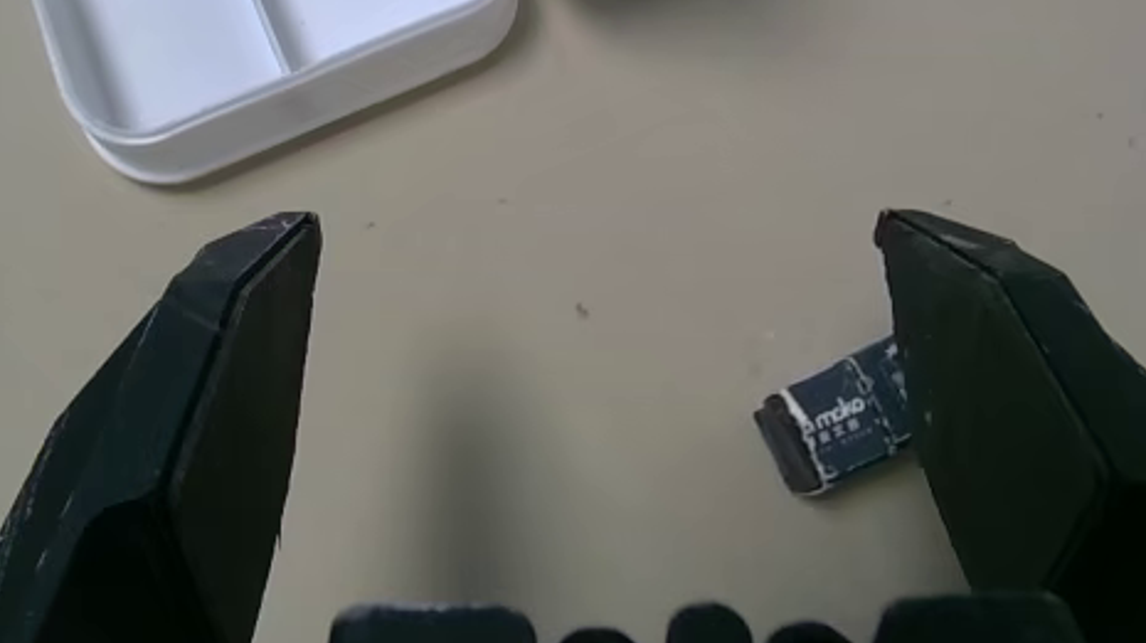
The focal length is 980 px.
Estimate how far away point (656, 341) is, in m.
0.166
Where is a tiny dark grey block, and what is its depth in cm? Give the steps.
Position in the image: (849, 439)
Endpoints: (819, 372), (868, 466)
Span in the image = sqrt((868 - 819)^2 + (466 - 372)^2) = 106 px
Physical span ≈ 1.5 cm
Distance = focal length * physical span / span in the image = 980 * 1.5 / 106 = 13.9 cm
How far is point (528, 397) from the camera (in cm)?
16.3
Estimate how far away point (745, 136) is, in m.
0.181
